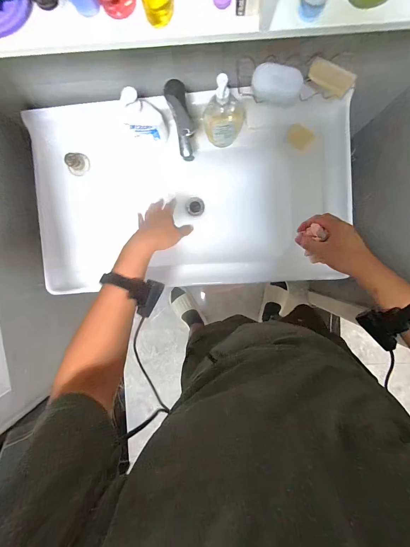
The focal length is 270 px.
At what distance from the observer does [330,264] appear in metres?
0.483

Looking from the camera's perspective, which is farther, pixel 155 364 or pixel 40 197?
pixel 155 364

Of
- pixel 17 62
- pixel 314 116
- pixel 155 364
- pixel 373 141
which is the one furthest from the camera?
pixel 155 364

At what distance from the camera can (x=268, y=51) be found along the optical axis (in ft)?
1.786

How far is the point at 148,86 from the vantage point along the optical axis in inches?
25.71

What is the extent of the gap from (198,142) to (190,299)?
2.923 feet

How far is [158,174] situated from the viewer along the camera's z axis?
818 millimetres

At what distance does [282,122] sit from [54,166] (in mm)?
601

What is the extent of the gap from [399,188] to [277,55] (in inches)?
21.58

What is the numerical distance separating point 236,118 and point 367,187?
0.551 meters

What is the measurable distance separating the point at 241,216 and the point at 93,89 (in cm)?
48.4

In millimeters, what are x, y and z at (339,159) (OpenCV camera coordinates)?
(331, -282, 666)

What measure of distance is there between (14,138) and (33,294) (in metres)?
0.430

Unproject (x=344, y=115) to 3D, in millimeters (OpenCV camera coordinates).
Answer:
(333, -376, 644)

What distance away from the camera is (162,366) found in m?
1.500

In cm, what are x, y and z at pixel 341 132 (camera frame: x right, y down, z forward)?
(32.8, -33.9, 65.1)

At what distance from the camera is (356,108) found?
84.6 centimetres

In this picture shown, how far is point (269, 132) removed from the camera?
698mm

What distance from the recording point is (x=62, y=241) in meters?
0.752

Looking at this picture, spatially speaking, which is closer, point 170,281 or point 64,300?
point 170,281

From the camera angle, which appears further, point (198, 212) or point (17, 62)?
point (198, 212)

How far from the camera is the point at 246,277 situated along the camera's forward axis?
0.784 meters

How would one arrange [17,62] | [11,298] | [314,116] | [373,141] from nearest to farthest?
[17,62], [314,116], [11,298], [373,141]
